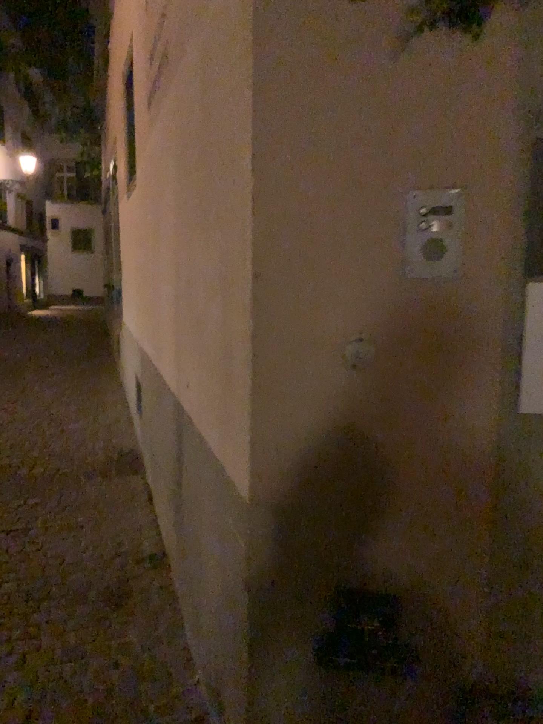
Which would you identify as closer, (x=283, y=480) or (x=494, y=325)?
(x=494, y=325)

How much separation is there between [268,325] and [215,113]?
2.24 feet

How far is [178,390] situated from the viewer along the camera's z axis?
8.48ft

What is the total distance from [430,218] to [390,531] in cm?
70

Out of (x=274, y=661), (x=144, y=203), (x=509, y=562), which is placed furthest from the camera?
(x=144, y=203)

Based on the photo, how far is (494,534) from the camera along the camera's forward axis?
132 centimetres

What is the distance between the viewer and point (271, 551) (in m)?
1.42

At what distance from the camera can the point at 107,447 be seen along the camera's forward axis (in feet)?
16.0

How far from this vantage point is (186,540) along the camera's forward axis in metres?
2.32

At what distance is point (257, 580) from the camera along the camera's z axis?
4.72 ft

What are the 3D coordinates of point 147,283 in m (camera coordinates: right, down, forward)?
(-0.74, -0.43, 3.62)

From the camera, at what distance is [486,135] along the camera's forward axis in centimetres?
123

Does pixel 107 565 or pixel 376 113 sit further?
pixel 107 565

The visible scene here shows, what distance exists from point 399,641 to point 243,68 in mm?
1353

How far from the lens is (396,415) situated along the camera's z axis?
134cm

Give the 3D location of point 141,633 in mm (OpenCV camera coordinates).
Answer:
(-517, 1121, 2430)

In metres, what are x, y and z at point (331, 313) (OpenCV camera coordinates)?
(0.13, -0.09, 1.33)

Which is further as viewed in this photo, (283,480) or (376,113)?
(283,480)

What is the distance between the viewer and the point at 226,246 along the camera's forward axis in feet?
5.07

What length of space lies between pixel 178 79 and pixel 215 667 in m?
2.09

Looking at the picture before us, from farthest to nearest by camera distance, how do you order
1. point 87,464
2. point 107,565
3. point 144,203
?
point 87,464 → point 144,203 → point 107,565

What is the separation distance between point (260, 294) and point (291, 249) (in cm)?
12

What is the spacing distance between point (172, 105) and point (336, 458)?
1771mm
